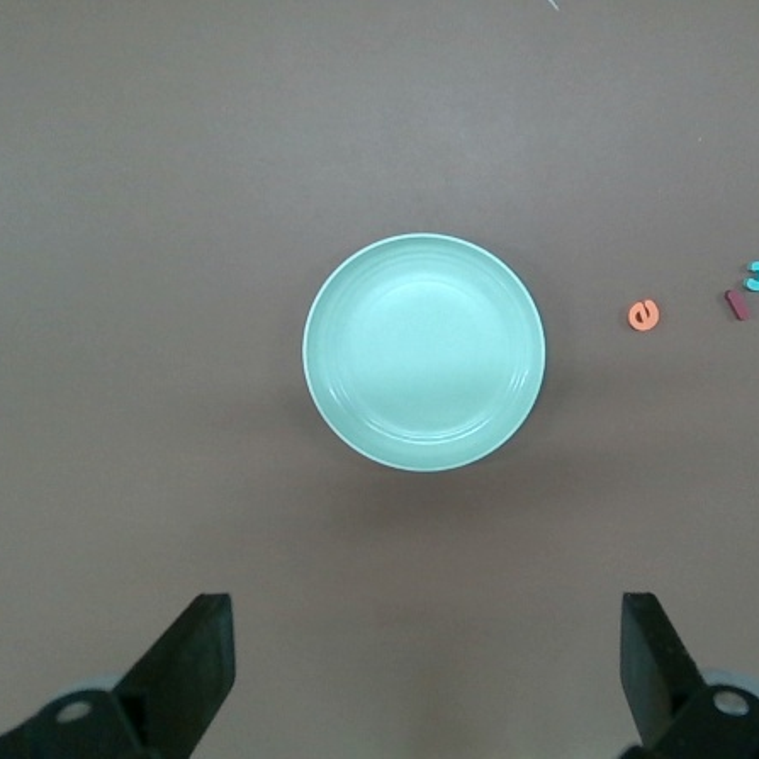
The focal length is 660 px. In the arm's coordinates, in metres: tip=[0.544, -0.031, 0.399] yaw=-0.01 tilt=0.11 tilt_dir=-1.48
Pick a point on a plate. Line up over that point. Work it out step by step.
Plate: at (425, 333)
Where the gripper would land: (453, 339)
Gap right in the picture ≈ -0.023 m
Gap up in the picture ≈ 0.005 m
Picture right, in the arm's axes = (cos(yaw), sin(yaw)) = (cos(-0.01), sin(-0.01)) = (1.000, -0.010)
Picture up, in the arm's axes = (-sin(yaw), cos(yaw)) = (0.010, 1.000)
Move = gap right · picture right + gap up · picture up = -0.023 · (1.000, -0.010) + 0.005 · (0.010, 1.000) = (-0.023, 0.005) m
New position = tip + move = (0.544, -0.031) + (-0.023, 0.005) = (0.521, -0.026) m
Length of the move = √((-0.023)² + 0.005²) = 0.024 m
Already lined up (within 0.02 m)? 0.024 ≥ 0.02, so no
